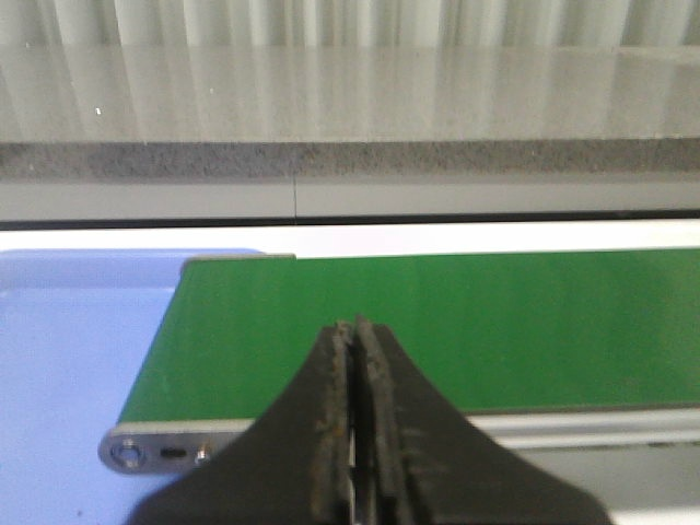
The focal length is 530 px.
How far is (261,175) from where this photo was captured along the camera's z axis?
54.1 centimetres

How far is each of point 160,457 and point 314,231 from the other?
0.32 metres

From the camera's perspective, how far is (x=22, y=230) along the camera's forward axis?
556 mm

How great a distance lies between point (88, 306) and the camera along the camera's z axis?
1.420 feet

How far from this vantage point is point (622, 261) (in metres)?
0.37

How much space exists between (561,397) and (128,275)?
1.146 feet

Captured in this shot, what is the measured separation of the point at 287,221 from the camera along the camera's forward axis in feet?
1.88

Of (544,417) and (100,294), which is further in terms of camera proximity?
(100,294)

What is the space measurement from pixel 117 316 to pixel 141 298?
0.089 ft

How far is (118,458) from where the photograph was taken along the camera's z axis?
24.5 cm

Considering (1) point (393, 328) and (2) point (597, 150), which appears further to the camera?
(2) point (597, 150)

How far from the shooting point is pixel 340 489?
65 millimetres

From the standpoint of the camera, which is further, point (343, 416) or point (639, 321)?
point (639, 321)

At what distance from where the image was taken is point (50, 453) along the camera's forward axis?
1.011 feet

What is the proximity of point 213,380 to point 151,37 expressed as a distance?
2.990 feet

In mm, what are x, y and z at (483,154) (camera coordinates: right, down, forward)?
(135, -85, 545)

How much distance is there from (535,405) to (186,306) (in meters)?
0.20

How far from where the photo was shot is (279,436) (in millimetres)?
73

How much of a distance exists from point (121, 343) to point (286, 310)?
0.487 feet

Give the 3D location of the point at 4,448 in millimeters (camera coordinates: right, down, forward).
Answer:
(-199, 121, 310)

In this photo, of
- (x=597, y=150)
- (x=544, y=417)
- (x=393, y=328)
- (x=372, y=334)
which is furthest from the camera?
(x=597, y=150)

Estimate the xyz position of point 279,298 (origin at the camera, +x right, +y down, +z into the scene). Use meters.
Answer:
(-0.044, 0.037, 0.333)

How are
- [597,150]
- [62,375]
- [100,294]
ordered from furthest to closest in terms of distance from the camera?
1. [597,150]
2. [100,294]
3. [62,375]
